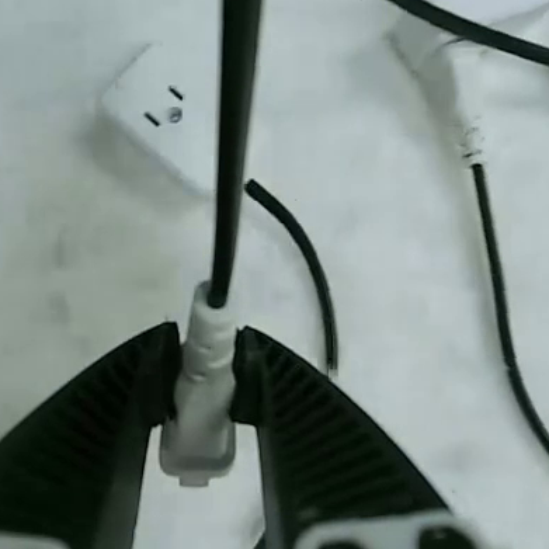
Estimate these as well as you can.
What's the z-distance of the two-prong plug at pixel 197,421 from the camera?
13.0 cm
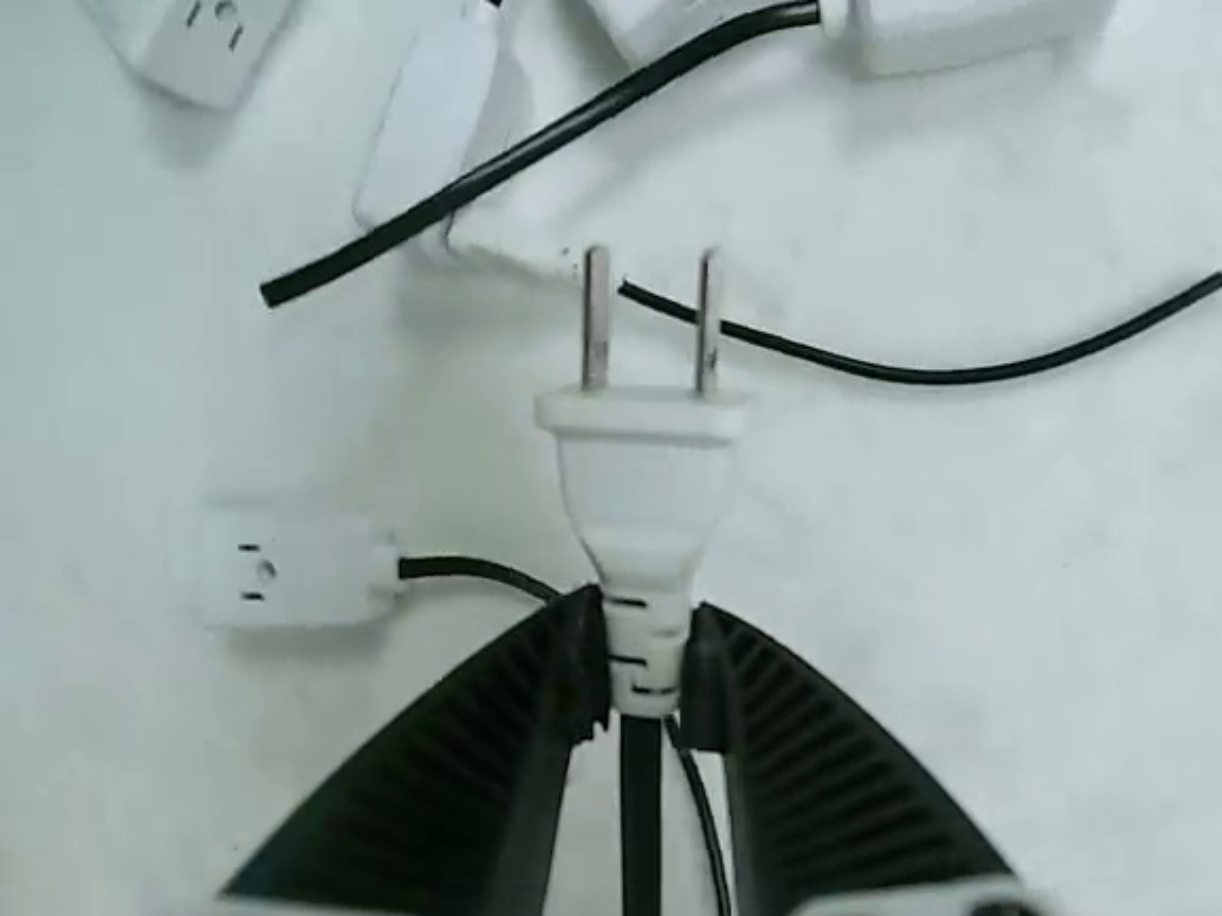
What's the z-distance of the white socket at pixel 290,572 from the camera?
25.6 cm
